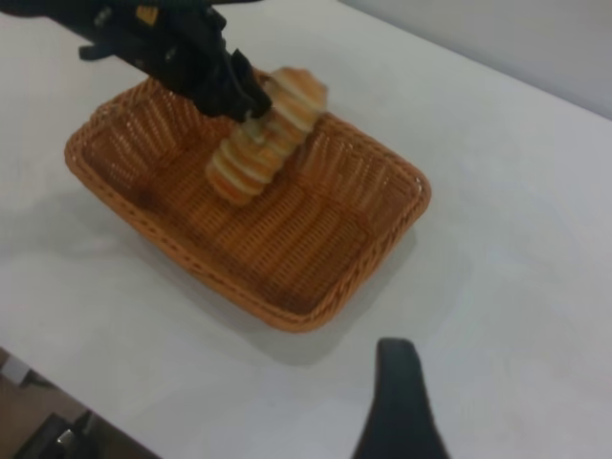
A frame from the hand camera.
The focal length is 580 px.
Point to the basket, then give the depth in cm.
=> (382, 240), 49.6 centimeters
